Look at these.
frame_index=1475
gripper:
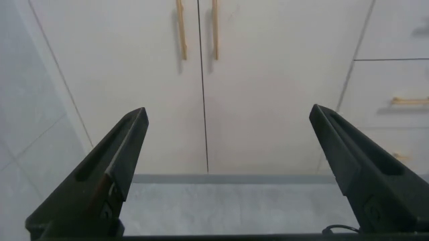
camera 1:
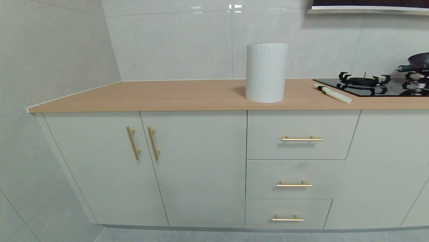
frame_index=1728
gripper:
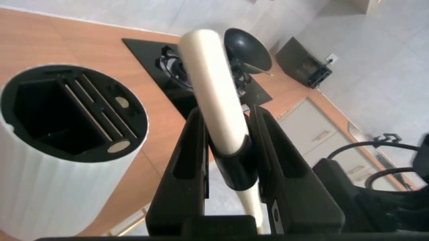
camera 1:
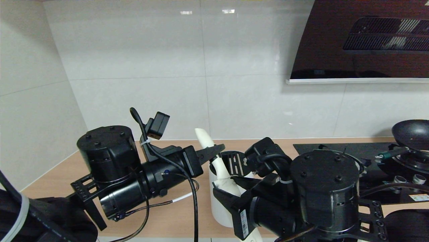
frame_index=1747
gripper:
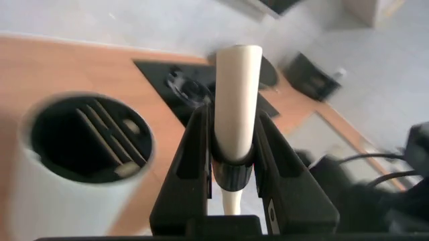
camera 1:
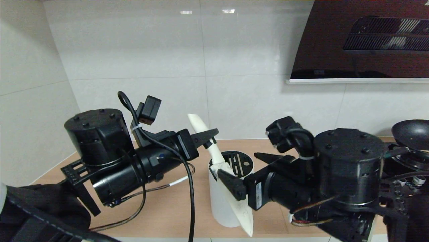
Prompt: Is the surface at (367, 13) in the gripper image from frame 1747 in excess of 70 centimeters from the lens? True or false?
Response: true

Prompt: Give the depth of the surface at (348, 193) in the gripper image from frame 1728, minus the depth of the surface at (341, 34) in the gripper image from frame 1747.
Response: -164.2 centimeters

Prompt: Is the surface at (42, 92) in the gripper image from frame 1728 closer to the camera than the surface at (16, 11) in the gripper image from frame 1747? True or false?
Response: true

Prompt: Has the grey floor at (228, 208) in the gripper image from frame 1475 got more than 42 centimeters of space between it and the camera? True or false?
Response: true

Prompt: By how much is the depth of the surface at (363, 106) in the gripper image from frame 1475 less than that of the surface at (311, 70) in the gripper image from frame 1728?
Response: 113.7 centimeters

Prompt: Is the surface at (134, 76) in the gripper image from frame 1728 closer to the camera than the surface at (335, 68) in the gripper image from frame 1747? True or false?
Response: true

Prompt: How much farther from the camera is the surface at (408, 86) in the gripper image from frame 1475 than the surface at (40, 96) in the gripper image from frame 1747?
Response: 17.9 centimeters

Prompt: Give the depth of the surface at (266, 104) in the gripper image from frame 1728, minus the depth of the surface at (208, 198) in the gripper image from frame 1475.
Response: 20.8 centimeters

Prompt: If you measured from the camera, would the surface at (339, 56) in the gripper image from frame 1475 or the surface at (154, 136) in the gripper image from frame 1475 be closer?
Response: the surface at (339, 56) in the gripper image from frame 1475

